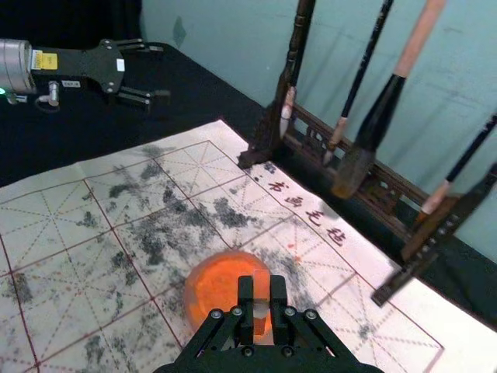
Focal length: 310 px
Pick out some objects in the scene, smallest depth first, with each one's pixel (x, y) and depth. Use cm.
- calligraphy brush: [436, 198], 26.8 cm
- calligraphy brush: [356, 164], 30.8 cm
- white calligraphy felt mat: [97, 256], 31.9 cm
- dark wooden brush stand: [382, 193], 32.8 cm
- calligraphy brush: [291, 93], 37.5 cm

